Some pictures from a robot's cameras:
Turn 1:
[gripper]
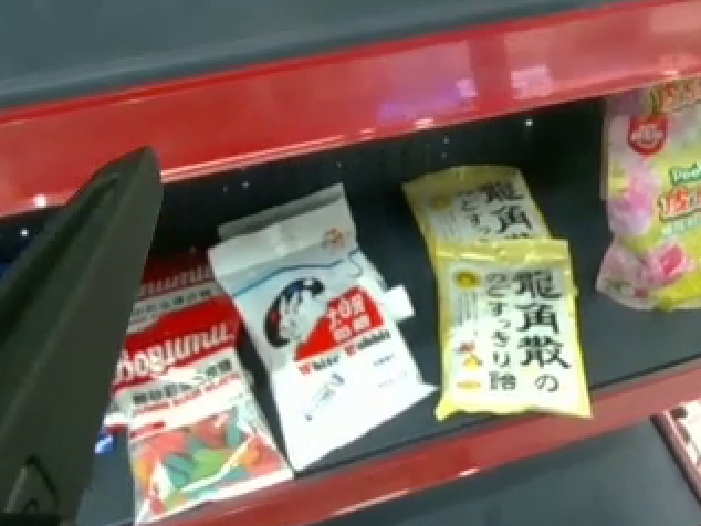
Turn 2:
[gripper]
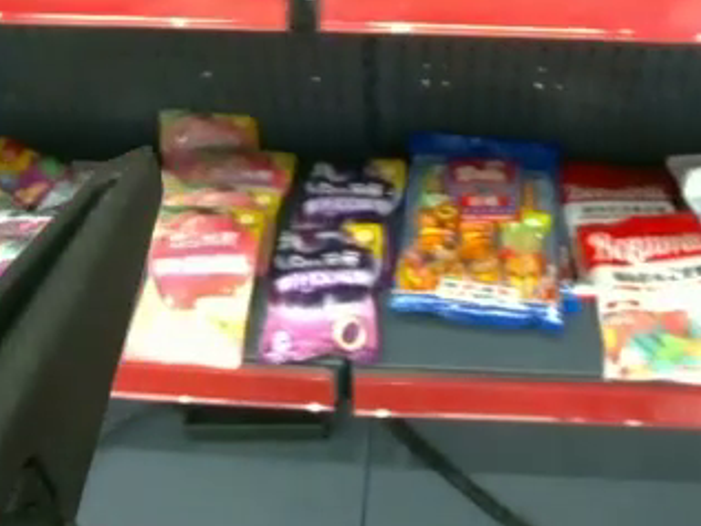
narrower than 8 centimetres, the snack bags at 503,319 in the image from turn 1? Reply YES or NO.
NO
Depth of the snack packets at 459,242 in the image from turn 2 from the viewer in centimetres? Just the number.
71.5
